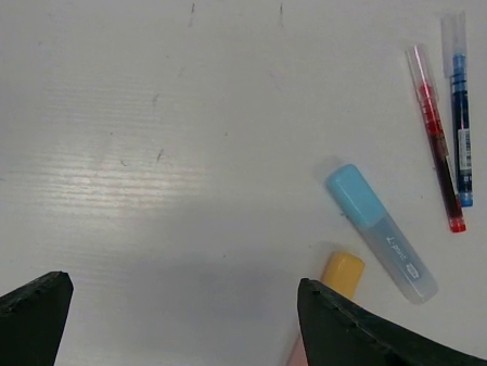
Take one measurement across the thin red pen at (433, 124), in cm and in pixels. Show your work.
True size ≈ 14.2 cm
Endpoints: (414, 45), (461, 232)
Apparent size = √((461 - 414)² + (232 - 45)²) = 193 px
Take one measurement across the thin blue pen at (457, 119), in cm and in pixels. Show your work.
True size ≈ 14.2 cm
Endpoints: (452, 14), (462, 206)
Apparent size = √((462 - 452)² + (206 - 14)²) = 192 px
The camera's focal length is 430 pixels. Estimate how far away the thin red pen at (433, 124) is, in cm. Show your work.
Distance from the camera = focal length · true size / apparent size = 430 · 14.2 / 193 = 31.6 cm
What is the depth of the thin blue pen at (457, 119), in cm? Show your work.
Distance from the camera = focal length · true size / apparent size = 430 · 14.2 / 192 = 31.8 cm
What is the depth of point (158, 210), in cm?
31.0
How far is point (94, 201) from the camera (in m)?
0.31
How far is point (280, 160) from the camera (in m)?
0.31
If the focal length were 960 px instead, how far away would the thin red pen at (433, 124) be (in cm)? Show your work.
Distance from the camera = focal length · true size / apparent size = 960 · 14.2 / 193 = 70.6 cm
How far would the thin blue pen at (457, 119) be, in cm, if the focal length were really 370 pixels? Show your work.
Distance from the camera = focal length · true size / apparent size = 370 · 14.2 / 192 = 27.4 cm
